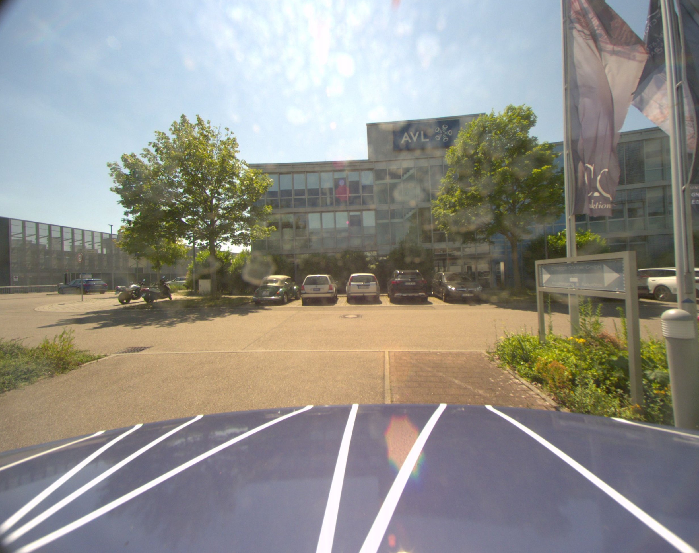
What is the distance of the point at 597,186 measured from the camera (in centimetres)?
389

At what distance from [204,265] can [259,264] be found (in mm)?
3838

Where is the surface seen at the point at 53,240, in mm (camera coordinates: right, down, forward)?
(-39500, -4805, 35657)

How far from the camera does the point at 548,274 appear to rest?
3685 millimetres

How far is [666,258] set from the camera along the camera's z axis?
16525 mm

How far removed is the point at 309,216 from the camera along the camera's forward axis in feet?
75.3

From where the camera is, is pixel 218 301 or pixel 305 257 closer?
pixel 218 301

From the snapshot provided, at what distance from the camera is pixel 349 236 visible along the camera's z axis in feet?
74.4

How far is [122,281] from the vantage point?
31.7 meters

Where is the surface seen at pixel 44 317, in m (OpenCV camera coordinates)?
(-12.84, 1.73, 11.26)

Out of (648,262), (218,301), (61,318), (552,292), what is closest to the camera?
(552,292)

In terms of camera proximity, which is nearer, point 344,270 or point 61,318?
point 61,318

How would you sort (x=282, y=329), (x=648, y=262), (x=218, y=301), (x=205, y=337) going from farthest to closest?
(x=648, y=262) → (x=218, y=301) → (x=282, y=329) → (x=205, y=337)

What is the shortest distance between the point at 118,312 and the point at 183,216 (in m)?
5.84

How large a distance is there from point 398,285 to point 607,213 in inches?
345

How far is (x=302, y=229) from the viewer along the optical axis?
90.6 ft

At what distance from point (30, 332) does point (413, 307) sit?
1351cm

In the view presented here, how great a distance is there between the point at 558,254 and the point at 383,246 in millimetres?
12341

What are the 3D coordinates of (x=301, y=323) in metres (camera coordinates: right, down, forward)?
(-1.64, 1.61, 9.05)

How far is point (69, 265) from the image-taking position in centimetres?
3728

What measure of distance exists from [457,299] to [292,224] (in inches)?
702

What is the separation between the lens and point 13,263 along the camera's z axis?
3185 centimetres

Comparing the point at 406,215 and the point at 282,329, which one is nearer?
the point at 282,329
